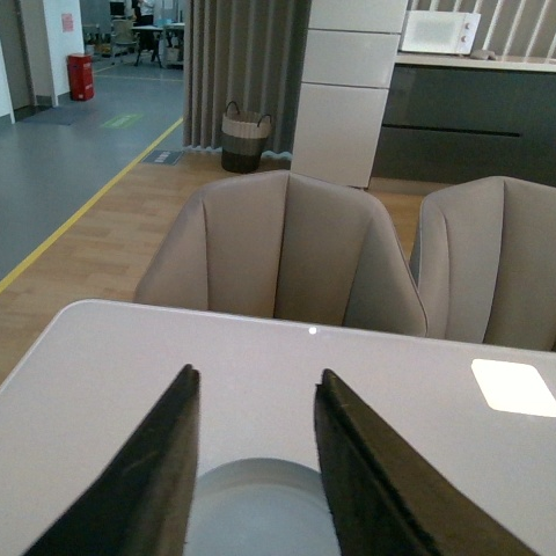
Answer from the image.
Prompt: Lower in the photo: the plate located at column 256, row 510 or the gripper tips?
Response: the plate located at column 256, row 510

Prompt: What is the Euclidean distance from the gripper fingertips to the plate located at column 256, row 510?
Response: approx 38.9 cm

